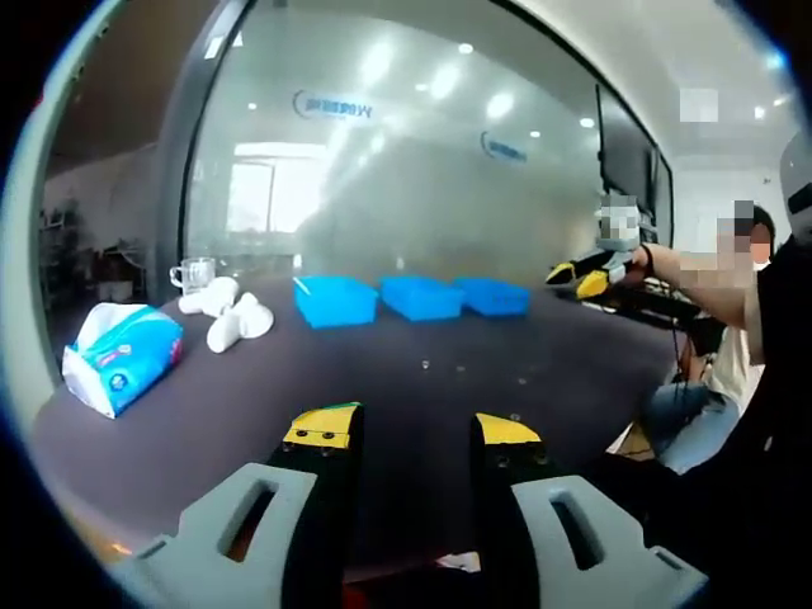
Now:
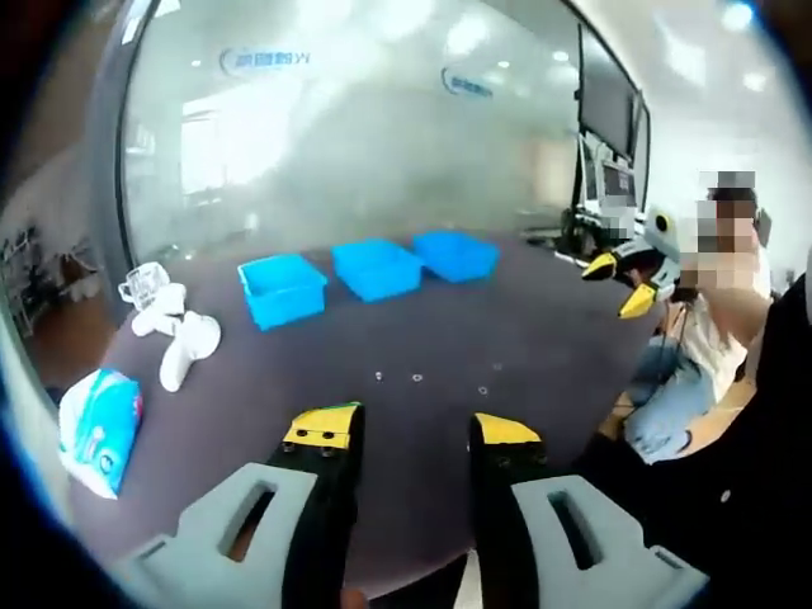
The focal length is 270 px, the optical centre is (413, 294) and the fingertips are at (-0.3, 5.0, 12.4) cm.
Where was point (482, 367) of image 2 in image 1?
[510, 380]
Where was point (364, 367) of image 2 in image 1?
[406, 368]
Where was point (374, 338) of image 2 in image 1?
[417, 348]
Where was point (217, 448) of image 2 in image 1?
[246, 414]
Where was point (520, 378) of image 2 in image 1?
[541, 392]
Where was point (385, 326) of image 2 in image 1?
[429, 338]
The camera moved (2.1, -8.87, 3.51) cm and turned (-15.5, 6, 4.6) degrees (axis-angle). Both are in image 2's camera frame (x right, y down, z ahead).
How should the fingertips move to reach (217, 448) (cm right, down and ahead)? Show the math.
Match in image 1: (246, 414)
Lens distortion: too large to triangulate
Estimated depth ≈ 16.6 cm
Right of the camera ≈ -17.9 cm
Down from the camera ≈ 14.1 cm
Offset = (right, down, depth) - fingertips = (-17.9, 14.1, 16.6) - (-0.3, 5.0, 12.4) = (-17.6, 9.1, 4.2) cm
Is that point where the fingertips would close? no
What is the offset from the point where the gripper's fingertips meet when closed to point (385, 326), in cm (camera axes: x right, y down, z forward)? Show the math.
Match in image 1: (429, 338)
Lens distortion: small
Corrected for the turn = (429, 338) rotated by (15.5, -6, -4.6) degrees = (401, 264)
Disparity in y = 264 - 326 = -62 px
Pixels from centre = 264 - 294 = -30 px
Depth = (focal length * move down - pixels from centre * move ahead) / disparity = (270 * (-8.87) - (-30) * 3.51) / (-62) = (-2394.9 - (-105.3)) / (-62) = -2289.6 / (-62) = 36.9 cm
Right of the camera ≈ -3.9 cm
Down from the camera ≈ 4.5 cm
Offset = (right, down, depth) - fingertips = (-3.9, 4.5, 36.9) - (-0.3, 5.0, 12.4) = (-3.6, -0.5, 24.5) cm
Is that point where the fingertips would close? no
